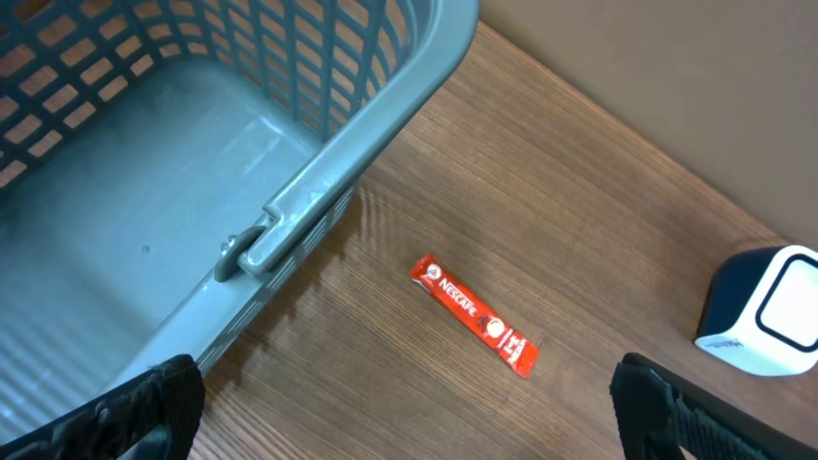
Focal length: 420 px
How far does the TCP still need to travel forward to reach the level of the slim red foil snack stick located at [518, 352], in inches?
About 9.9 inches
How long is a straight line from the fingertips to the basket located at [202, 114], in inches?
About 16.2 inches
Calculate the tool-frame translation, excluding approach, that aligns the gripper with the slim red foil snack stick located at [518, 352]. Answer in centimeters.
11.0 centimeters to the right / 22.3 centimeters down
